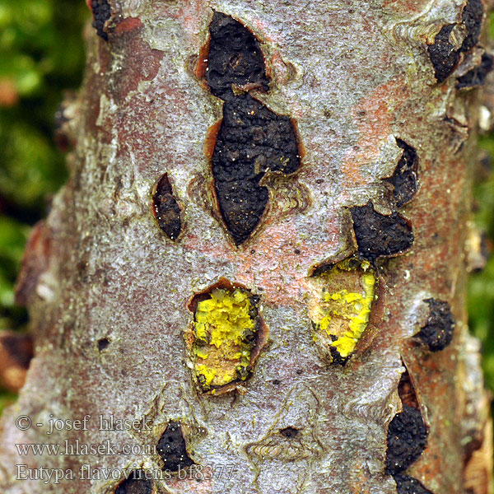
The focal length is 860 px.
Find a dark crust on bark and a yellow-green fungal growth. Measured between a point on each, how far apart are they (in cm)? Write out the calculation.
Dark crust on bark: pixel (244, 128), depth ≈ 4.6 cm
Yellow-green fungal growth: pixel (224, 337), depth ≈ 4.7 cm
Gap across the image ≈ 1.1 cm
Depth gap = 4.7 - 4.6 = 0.1 cm
Distance = sqrt(gap across the image^2 + depth gap^2) = sqrt(1.1^2 + 0.1^2) = 1.1 cm
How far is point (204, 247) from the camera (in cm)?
4.7
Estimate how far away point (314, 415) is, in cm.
4.8
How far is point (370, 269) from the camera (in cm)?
4.8
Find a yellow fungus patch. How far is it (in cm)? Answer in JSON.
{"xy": [342, 305], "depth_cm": 4.8}
